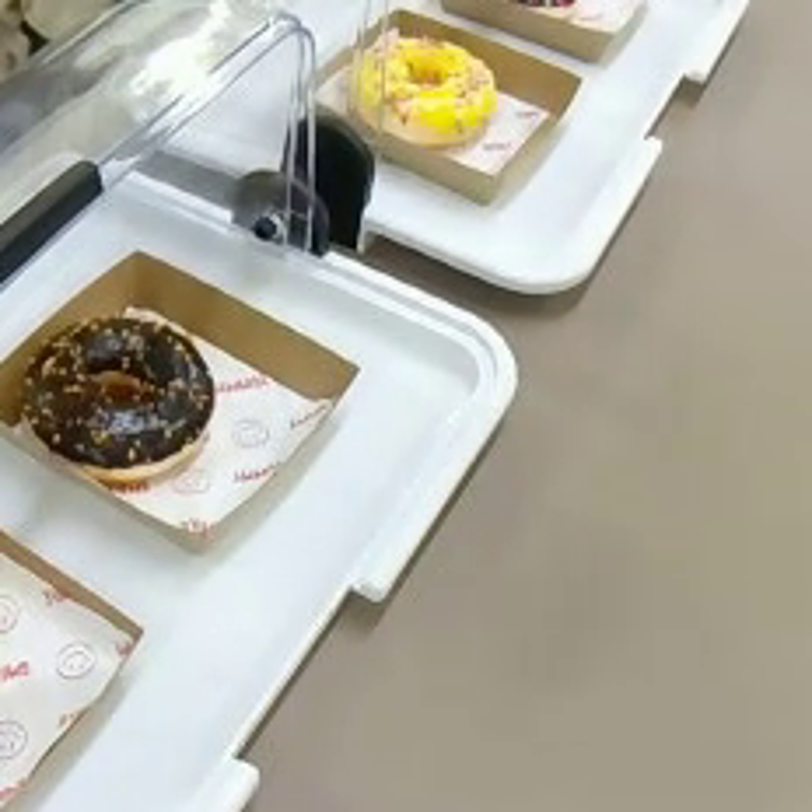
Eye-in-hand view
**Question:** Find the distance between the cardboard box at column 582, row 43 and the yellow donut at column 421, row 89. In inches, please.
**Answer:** 6.3

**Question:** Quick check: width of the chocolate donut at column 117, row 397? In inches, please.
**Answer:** 3.5

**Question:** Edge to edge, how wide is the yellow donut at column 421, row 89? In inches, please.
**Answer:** 3.6

